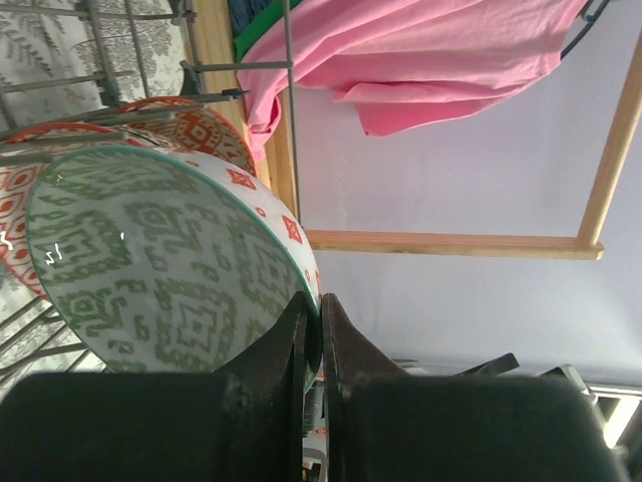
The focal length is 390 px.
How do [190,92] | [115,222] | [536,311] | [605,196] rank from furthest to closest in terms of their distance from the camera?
[536,311] → [605,196] → [190,92] → [115,222]

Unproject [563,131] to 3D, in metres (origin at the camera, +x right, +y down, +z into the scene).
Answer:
(0.395, -0.189, 0.635)

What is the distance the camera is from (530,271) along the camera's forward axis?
78.5 centimetres

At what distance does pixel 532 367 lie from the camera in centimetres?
89.7

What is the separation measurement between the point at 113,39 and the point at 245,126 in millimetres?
190

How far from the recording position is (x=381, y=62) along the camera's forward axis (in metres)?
0.571

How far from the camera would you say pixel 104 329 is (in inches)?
6.67

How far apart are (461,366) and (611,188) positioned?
0.549m

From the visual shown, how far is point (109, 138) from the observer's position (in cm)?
17.8

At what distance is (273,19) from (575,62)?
0.466 m

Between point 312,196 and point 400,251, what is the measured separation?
0.235 meters

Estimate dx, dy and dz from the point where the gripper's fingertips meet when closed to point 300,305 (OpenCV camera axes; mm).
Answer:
(-4, 0, -27)

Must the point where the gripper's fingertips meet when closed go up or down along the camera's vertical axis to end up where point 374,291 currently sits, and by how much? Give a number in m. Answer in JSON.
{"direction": "down", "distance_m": 0.084}

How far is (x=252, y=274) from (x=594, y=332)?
915mm

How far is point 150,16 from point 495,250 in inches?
21.78

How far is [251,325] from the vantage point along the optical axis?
167mm

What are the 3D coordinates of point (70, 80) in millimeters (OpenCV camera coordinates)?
(-188, -122, 285)

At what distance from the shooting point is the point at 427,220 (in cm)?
76.3

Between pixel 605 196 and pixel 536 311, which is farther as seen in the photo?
pixel 536 311

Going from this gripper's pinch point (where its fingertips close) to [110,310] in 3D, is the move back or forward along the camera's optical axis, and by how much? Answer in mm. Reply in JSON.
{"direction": "forward", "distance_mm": 22}

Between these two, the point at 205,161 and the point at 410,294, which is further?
the point at 410,294

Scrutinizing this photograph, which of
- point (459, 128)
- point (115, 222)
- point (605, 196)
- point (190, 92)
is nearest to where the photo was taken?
point (115, 222)

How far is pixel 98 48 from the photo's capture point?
0.878 feet

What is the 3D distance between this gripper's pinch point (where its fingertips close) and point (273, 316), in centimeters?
2.3

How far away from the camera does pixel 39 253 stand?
15.4 centimetres

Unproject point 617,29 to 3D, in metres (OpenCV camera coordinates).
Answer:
(0.425, -0.313, 0.558)

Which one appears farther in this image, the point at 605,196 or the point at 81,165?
the point at 605,196
